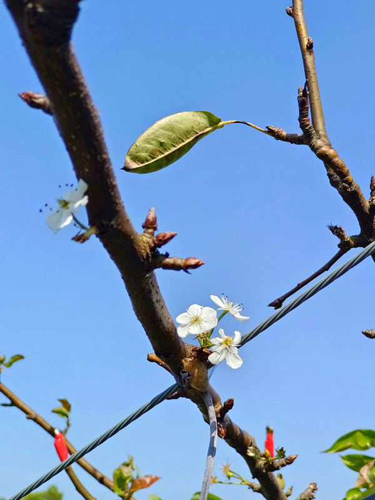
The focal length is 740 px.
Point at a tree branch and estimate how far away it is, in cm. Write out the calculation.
Location: (307, 280)
Edge pixels: (270, 307), (347, 250)
Apparent size = √((347 - 270)² + (307 - 250)²) = 96 px
Actual size ≈ 8.4 cm
Depth = focal length · actual size / apparent size = 740 · 8.4 / 96 = 64.8 cm
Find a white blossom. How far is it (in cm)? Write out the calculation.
Location: (67, 207)
Edge pixels: (50, 229), (86, 184)
Apparent size = √((86 - 50)² + (229 - 184)²) = 58 px
Actual size ≈ 3.6 cm
Depth = focal length · actual size / apparent size = 740 · 3.6 / 58 = 45.9 cm
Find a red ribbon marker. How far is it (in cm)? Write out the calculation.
Location: (269, 441)
Edge pixels: (269, 427), (272, 457)
Apparent size = √((272 - 269)² + (457 - 427)²) = 30 px
Actual size ≈ 2.9 cm
Depth = focal length · actual size / apparent size = 740 · 2.9 / 30 = 71.5 cm
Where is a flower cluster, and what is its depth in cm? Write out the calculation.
Location: (206, 327)
Edge pixels: (192, 304), (241, 364)
Apparent size = √((241 - 192)² + (364 - 304)²) = 77 px
Actual size ≈ 6.5 cm
Depth = focal length · actual size / apparent size = 740 · 6.5 / 77 = 62.5 cm
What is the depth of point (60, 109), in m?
0.418
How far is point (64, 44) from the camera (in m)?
0.402
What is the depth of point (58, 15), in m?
0.392
